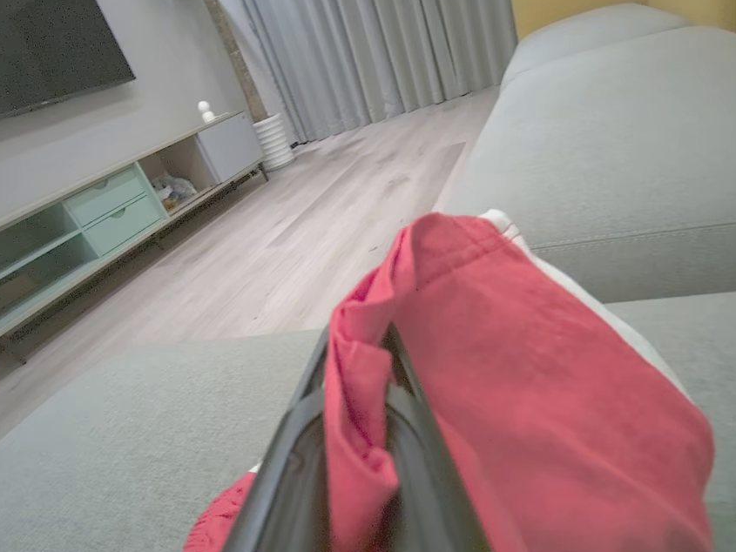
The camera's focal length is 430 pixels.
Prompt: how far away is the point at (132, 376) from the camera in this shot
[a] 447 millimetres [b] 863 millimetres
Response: a

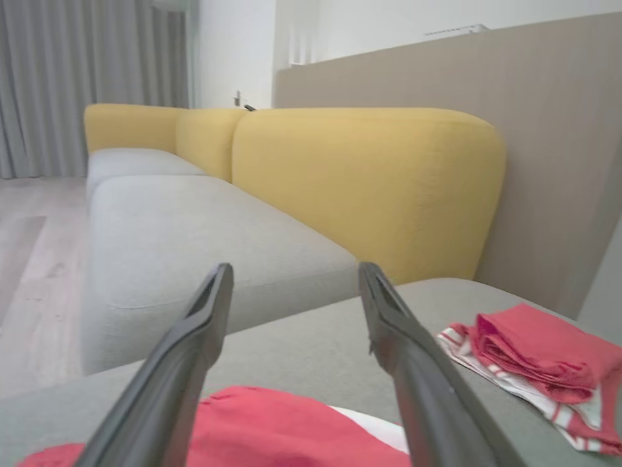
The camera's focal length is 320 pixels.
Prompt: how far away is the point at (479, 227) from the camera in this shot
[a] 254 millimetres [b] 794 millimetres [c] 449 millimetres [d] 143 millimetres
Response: b

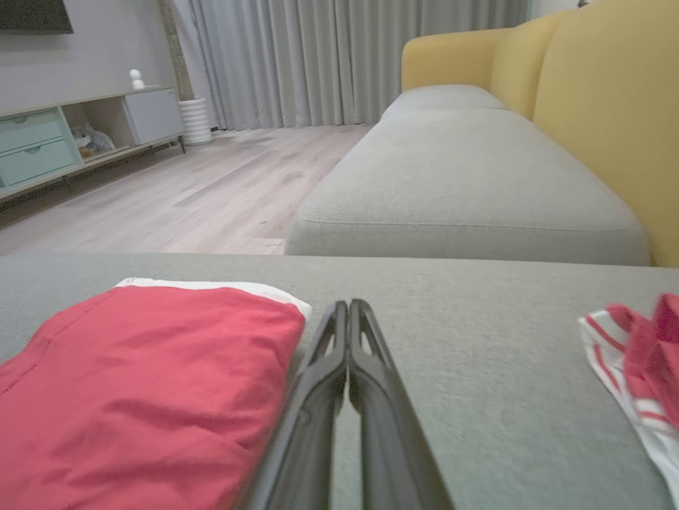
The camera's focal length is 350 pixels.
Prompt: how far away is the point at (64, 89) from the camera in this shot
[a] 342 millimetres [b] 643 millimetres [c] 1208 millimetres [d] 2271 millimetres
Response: d

